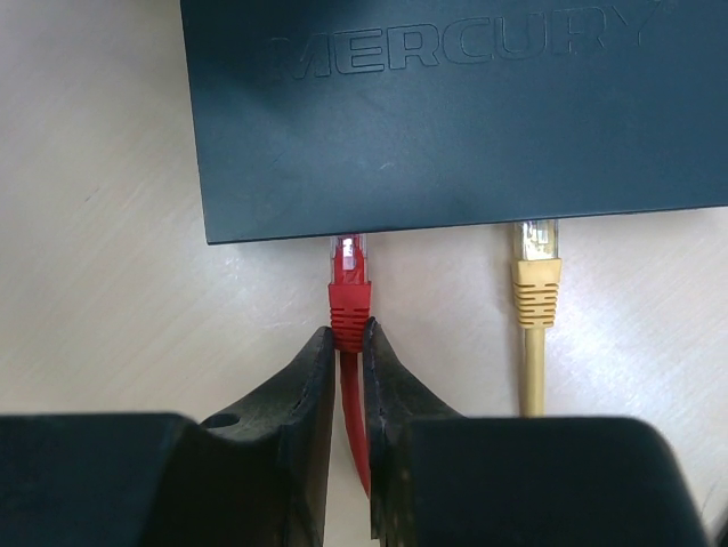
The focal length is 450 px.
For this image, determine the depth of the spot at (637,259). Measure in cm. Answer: ~15.1cm
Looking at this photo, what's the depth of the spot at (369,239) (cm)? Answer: ~15.5cm
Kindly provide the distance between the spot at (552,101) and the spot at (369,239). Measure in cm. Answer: ~6.9cm
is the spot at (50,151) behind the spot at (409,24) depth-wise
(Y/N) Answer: Y
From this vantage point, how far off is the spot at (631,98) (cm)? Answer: ~12.1cm
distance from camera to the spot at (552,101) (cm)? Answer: ~12.1cm
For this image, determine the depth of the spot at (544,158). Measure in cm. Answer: ~12.3cm
